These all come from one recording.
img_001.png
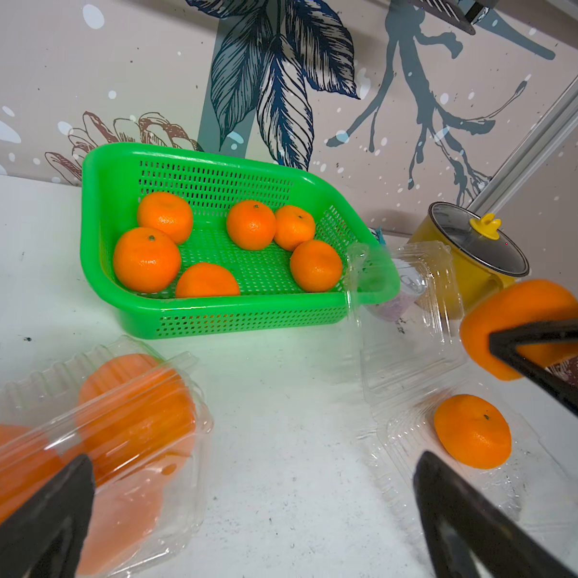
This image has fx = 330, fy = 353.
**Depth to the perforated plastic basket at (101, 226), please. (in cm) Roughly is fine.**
The depth is 33 centimetres.

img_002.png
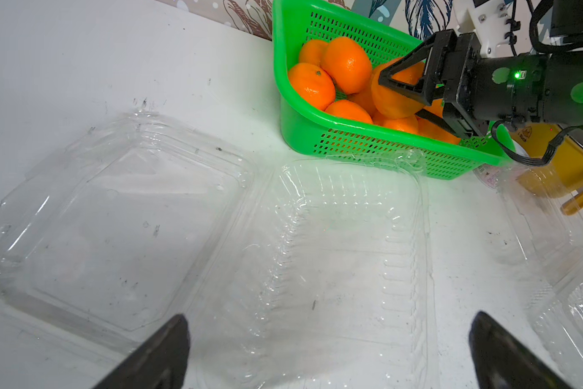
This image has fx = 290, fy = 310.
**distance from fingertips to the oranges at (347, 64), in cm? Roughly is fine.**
I'd put it at 34 centimetres.

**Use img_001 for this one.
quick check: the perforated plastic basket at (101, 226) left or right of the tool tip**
Left, no doubt.

